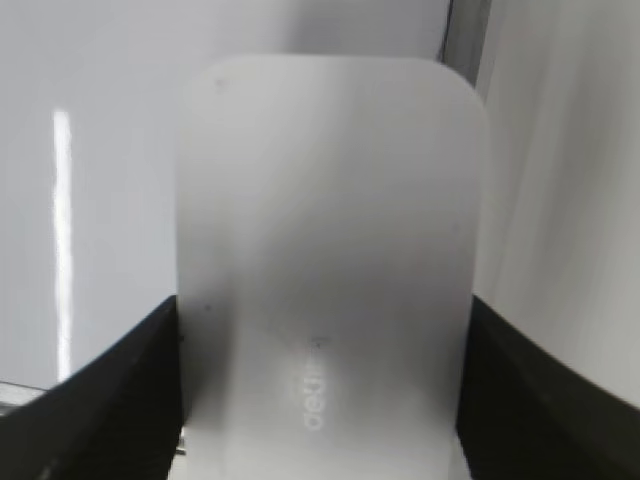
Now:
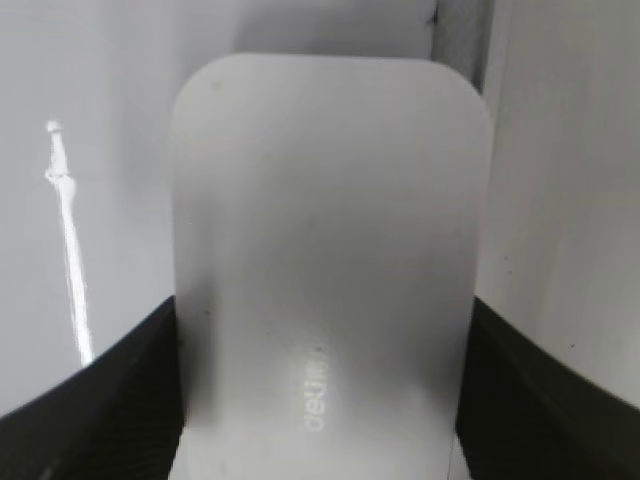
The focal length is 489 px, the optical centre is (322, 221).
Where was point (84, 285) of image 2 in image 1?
out of view
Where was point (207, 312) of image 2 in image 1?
moved
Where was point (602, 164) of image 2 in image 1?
out of view
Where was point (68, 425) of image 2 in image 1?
on the gripper
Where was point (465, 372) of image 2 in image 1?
on the gripper
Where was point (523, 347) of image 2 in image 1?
on the gripper
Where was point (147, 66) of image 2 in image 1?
out of view
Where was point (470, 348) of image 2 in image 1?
on the gripper
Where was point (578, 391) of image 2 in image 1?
on the gripper
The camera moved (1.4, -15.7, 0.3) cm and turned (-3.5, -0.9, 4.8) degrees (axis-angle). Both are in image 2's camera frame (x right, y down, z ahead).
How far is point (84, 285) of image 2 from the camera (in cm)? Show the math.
Same point in image 1: out of view, so can't triangulate
Depth ≈ 15.7 cm
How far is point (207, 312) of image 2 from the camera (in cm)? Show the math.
Same point in image 1: it moved, so can't triangulate
Depth ≈ 10.3 cm
